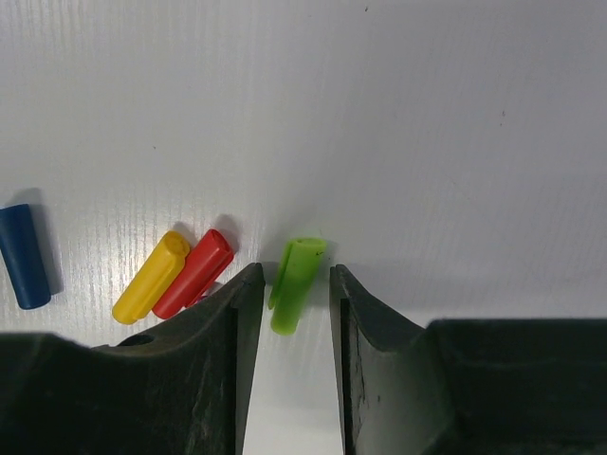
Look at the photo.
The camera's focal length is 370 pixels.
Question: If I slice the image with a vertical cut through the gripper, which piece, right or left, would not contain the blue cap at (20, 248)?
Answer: Right.

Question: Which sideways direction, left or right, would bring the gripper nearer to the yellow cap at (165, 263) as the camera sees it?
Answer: Left.

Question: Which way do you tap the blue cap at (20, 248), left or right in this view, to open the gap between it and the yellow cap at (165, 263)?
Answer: Left.

